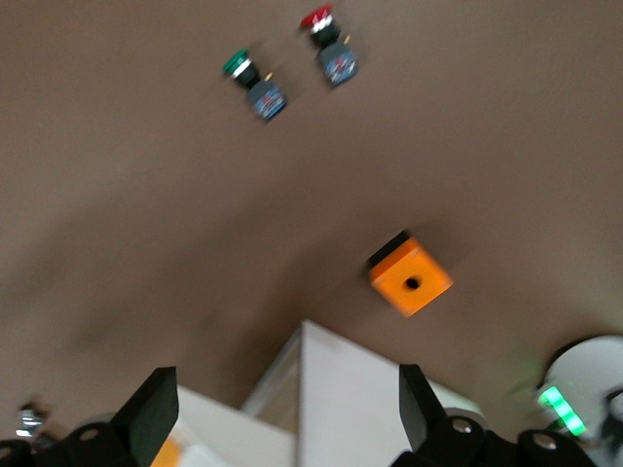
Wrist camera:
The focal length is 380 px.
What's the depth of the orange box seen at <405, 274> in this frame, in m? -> 0.495 metres
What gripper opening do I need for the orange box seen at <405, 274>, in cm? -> 9.6 centimetres
